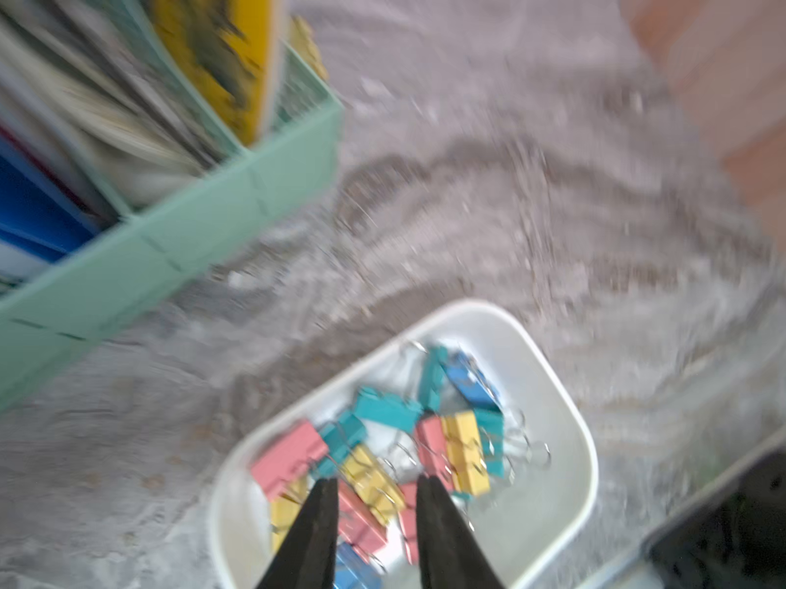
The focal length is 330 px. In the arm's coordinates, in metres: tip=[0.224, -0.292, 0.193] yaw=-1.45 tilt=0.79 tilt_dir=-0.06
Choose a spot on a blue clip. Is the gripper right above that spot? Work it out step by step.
Blue clip: at (382, 408)
Going straight down, the gripper lands at: (340, 441)
Error right in the image ~ 0.032 m
Error up in the image ~ 0.022 m
Image right, in the arm's axes = (cos(yaw), sin(yaw)) = (cos(-1.45), sin(-1.45)) = (0.121, -0.993)
Image up, in the arm's axes = (-sin(yaw), cos(yaw)) = (0.993, 0.121)
Move = error right * image right + error up * image up = 0.032 * (0.121, -0.993) + 0.022 * (0.993, 0.121) = (0.026, -0.029) m
Goal = tip + move = (0.224, -0.292) + (0.026, -0.029) = (0.250, -0.321) m
Length of the move = sqrt(0.026**2 + (-0.029)**2) = 0.039 m
Lined up (within 0.02 m)? 0.039 >= 0.02, so no
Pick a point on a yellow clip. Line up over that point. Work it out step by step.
Yellow clip: at (461, 432)
Going straight down, the gripper lands at: (340, 441)
Error right in the image ~ 0.085 m
Error up in the image ~ 0.006 m
Image right, in the arm's axes = (cos(yaw), sin(yaw)) = (cos(-1.45), sin(-1.45)) = (0.121, -0.993)
Image up, in the arm's axes = (-sin(yaw), cos(yaw)) = (0.993, 0.121)
Move = error right * image right + error up * image up = 0.085 * (0.121, -0.993) + 0.006 * (0.993, 0.121) = (0.016, -0.084) m
Goal = tip + move = (0.224, -0.292) + (0.016, -0.084) = (0.240, -0.376) m
Length of the move = sqrt(0.016**2 + (-0.084)**2) = 0.086 m
Already lined up (within 0.02 m)? 0.086 >= 0.02, so no
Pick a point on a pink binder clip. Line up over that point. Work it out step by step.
Pink binder clip: at (297, 450)
Going straight down, the gripper lands at: (340, 441)
Error right in the image ~ -0.031 m
Error up in the image ~ -0.005 m
Image right, in the arm's axes = (cos(yaw), sin(yaw)) = (cos(-1.45), sin(-1.45)) = (0.121, -0.993)
Image up, in the arm's axes = (-sin(yaw), cos(yaw)) = (0.993, 0.121)
Move = error right * image right + error up * image up = -0.031 * (0.121, -0.993) + (-0.005) * (0.993, 0.121) = (-0.009, 0.030) m
Goal = tip + move = (0.224, -0.292) + (-0.009, 0.030) = (0.215, -0.262) m
Length of the move = sqrt((-0.009)**2 + 0.030**2) = 0.031 m
Already lined up (within 0.02 m)? 0.031 >= 0.02, so no
